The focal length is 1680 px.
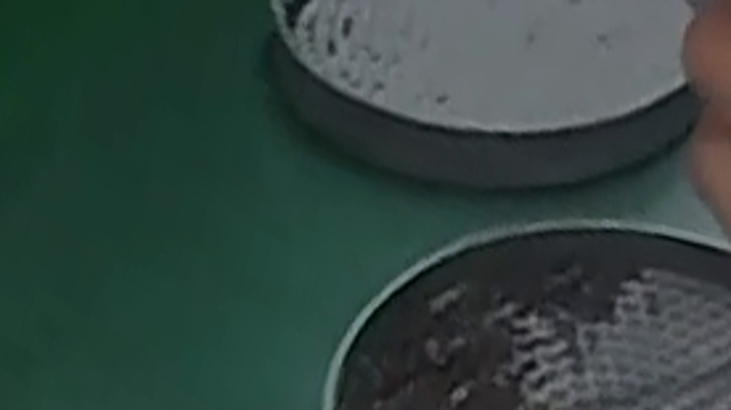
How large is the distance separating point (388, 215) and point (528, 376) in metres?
0.07

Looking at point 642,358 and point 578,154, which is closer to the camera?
point 642,358

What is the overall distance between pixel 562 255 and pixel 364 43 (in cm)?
10.9

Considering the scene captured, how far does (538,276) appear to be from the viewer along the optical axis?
1.203 ft

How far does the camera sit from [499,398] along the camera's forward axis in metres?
0.34

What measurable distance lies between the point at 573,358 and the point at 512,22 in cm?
13.3

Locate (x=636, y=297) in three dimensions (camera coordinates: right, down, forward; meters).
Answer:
(0.060, 0.020, 0.368)

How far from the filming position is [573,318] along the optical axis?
362 millimetres

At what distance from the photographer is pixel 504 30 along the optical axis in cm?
45.5

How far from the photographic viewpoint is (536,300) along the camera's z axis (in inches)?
14.35

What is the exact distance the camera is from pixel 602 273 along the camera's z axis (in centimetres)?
37.0

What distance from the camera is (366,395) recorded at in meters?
0.34

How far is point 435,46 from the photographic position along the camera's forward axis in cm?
45.2

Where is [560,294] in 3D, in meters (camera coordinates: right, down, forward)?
(0.043, 0.020, 0.367)

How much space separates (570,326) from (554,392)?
0.82 inches

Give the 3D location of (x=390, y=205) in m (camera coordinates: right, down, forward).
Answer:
(0.006, 0.000, 0.413)

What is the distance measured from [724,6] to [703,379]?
0.13 metres

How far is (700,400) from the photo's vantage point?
34.2cm
